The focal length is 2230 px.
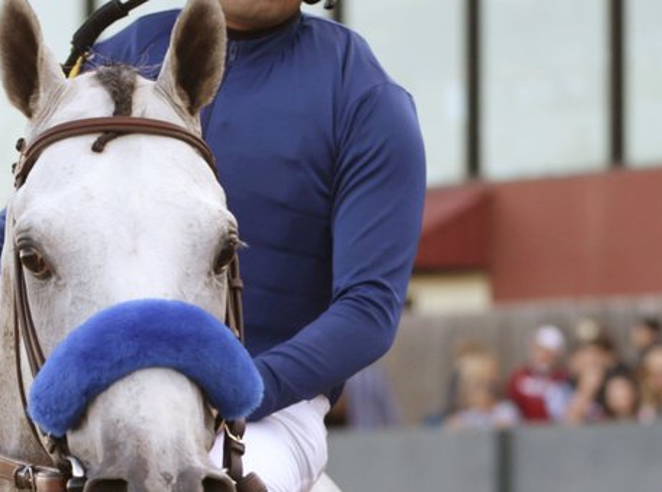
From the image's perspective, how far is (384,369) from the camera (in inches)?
712

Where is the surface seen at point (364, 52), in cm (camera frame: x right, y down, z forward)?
(7, -41, 472)

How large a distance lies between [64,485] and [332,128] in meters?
1.15

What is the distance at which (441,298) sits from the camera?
24.3 meters

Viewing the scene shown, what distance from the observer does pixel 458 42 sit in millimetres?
24142

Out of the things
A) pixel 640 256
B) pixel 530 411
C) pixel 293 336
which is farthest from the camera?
pixel 640 256

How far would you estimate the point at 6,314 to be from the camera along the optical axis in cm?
389

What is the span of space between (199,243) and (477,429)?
9360mm

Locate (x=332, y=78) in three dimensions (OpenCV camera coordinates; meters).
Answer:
(0.00, -0.34, 4.58)

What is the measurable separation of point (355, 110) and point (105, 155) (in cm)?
89

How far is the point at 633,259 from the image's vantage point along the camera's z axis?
72.2 ft

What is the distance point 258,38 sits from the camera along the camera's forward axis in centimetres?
472

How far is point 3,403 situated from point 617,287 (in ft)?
60.6

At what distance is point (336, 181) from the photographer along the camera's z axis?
4.52 metres

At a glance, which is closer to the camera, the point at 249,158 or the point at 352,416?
the point at 249,158

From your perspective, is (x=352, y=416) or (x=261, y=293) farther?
(x=352, y=416)

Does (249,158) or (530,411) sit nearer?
(249,158)

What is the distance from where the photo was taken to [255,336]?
4569 mm

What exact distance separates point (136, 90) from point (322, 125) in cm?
66

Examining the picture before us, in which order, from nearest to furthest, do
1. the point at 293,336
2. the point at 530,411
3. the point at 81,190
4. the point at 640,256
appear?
1. the point at 81,190
2. the point at 293,336
3. the point at 530,411
4. the point at 640,256

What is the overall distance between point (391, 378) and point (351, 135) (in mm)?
13785

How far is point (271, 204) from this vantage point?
448cm

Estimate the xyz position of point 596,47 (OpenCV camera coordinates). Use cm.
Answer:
(268, -202, 2270)
